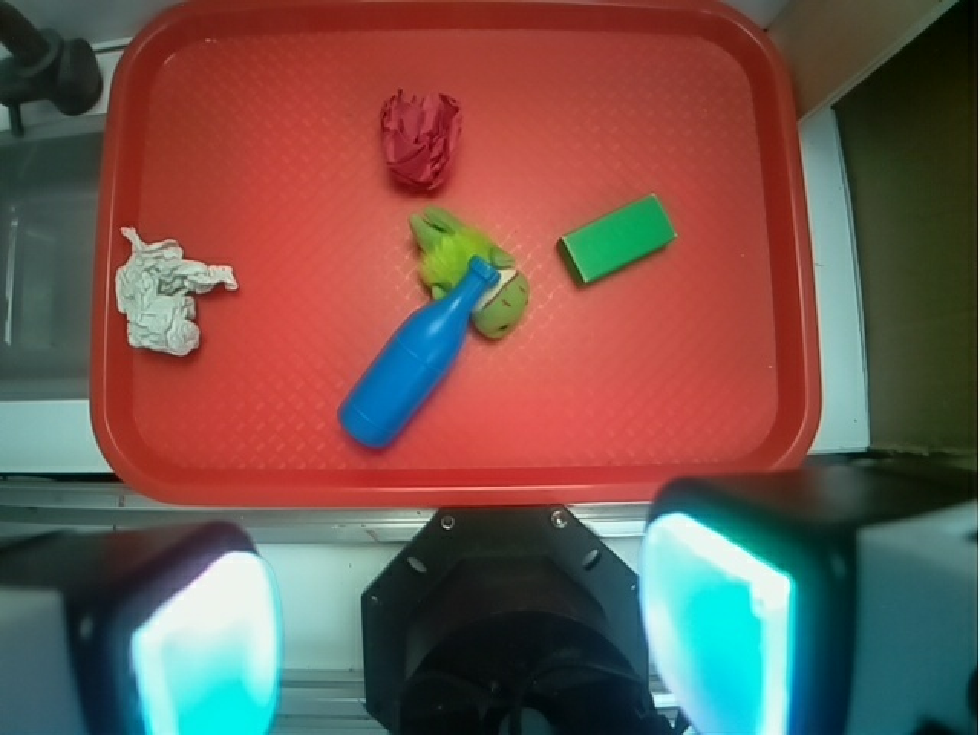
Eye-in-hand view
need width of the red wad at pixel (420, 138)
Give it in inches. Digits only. 1.5
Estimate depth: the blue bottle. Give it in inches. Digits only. 9.7
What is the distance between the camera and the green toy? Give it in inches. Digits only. 9.7
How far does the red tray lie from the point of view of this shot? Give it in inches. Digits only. 10.6
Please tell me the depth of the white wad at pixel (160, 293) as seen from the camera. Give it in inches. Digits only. 10.4
